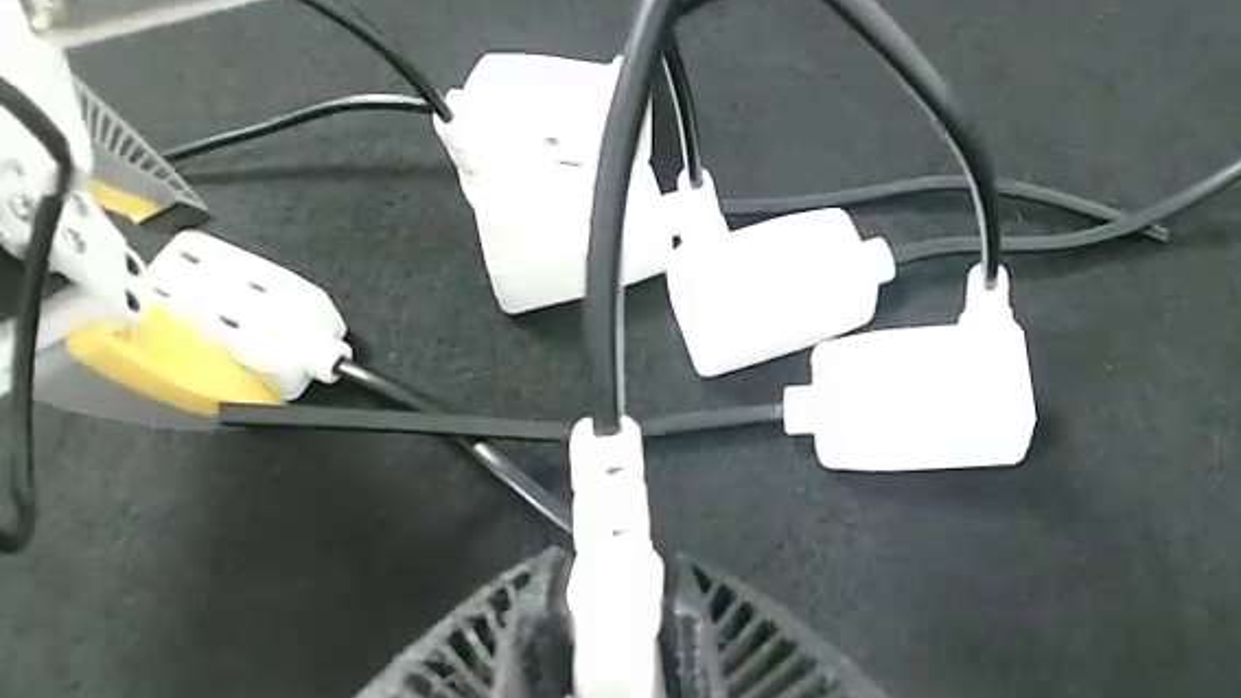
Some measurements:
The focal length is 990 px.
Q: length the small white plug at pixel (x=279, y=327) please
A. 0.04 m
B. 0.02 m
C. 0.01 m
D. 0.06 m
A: D
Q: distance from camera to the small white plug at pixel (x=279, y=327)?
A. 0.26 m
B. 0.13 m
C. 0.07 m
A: A
